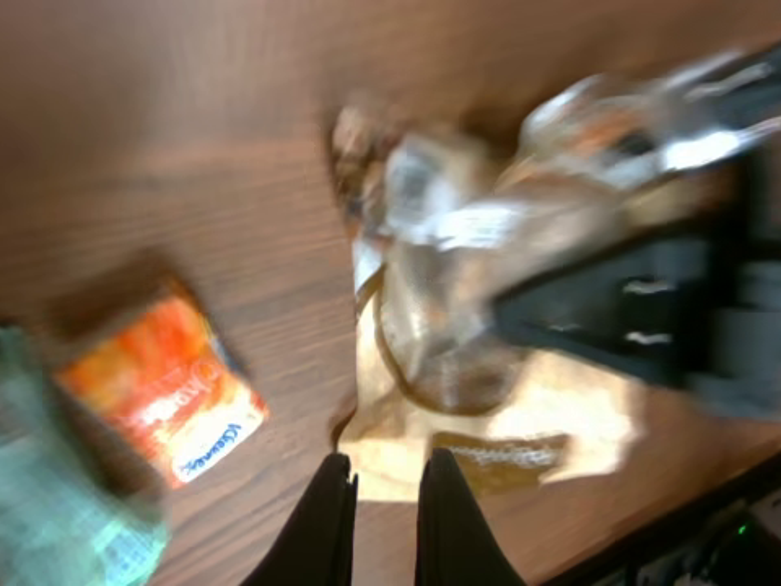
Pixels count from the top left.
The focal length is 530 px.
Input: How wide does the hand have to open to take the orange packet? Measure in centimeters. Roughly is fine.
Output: 5 cm
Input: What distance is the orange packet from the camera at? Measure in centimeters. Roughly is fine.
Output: 21 cm
